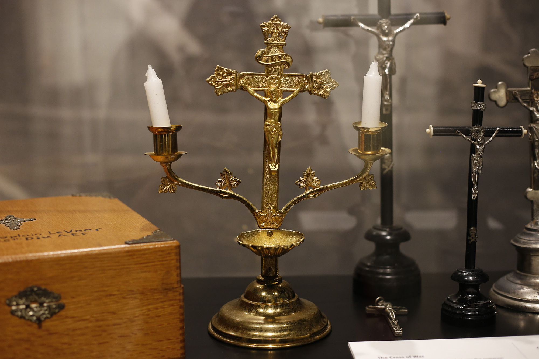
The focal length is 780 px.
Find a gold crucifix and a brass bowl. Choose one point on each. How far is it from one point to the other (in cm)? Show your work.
Gold crucifix: pixel (272, 97), depth ≈ 67.3 cm
Brass bowl: pixel (270, 241), depth ≈ 67.9 cm
Gap across the image ≈ 12.4 cm
Depth gap = 67.9 − 67.3 = 0.6 cm
Distance = √(gap across the image² + depth gap²) = √(12.4² + 0.6²) = 12.4 cm
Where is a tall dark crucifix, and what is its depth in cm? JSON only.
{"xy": [469, 274], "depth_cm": 70.6}
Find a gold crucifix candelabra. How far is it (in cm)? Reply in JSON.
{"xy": [270, 241], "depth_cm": 67.9}
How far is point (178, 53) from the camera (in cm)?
84.0
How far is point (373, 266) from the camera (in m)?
0.79
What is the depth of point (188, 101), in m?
0.85
